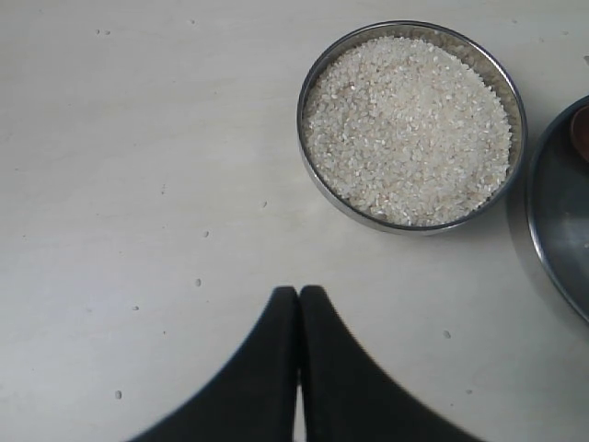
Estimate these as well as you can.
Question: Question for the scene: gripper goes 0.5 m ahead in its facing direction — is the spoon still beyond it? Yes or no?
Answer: No.

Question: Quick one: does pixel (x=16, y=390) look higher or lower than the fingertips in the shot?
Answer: Lower.

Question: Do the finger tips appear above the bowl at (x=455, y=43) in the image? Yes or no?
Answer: No.

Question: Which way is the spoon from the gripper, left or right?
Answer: Right.

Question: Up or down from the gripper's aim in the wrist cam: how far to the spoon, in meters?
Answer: Up by 0.008 m.

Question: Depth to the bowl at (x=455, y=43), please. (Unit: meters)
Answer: 0.295 m.

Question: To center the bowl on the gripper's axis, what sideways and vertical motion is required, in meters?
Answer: Right by 0.103 m, up by 0.063 m.

